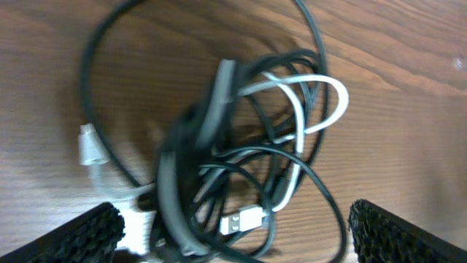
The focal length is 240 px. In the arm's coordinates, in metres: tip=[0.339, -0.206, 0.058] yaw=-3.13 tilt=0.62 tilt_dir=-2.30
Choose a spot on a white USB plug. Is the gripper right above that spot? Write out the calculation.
White USB plug: at (241, 220)
Going straight down, the gripper lands at: (189, 181)
Gap right in the picture ~ 0.033 m
Gap up in the picture ~ -0.027 m
Picture right, in the arm's axes = (cos(yaw), sin(yaw)) = (cos(-3.13), sin(-3.13)) = (-1.000, -0.012)
Picture up, in the arm's axes = (-sin(yaw), cos(yaw)) = (0.012, -1.000)
Move = gap right * picture right + gap up * picture up = 0.033 * (-1.000, -0.012) + (-0.027) * (0.012, -1.000) = (-0.033, 0.027) m
New position = tip + move = (0.339, -0.206) + (-0.033, 0.027) = (0.306, -0.179) m
Length of the move = sqrt((-0.033)**2 + 0.027**2) = 0.043 m
Lined up (within 0.02 m)? 0.043 >= 0.02, so no
